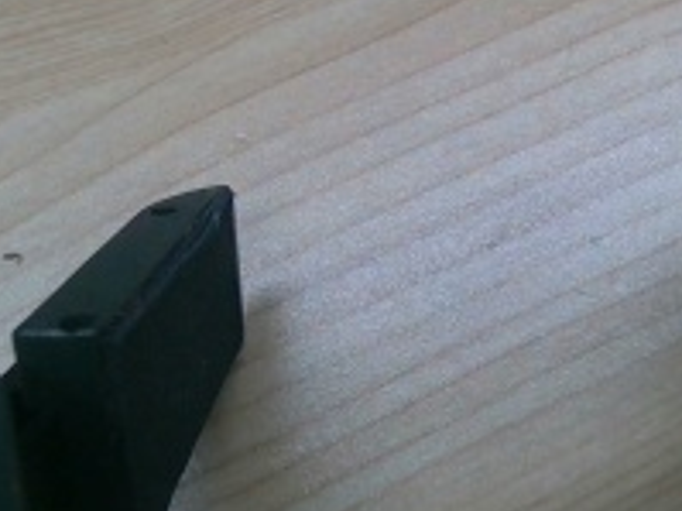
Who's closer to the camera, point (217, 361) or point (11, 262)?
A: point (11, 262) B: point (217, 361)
B
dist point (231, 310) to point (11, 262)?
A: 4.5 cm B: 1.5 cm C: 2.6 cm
A
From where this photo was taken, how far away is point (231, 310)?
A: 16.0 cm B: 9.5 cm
B
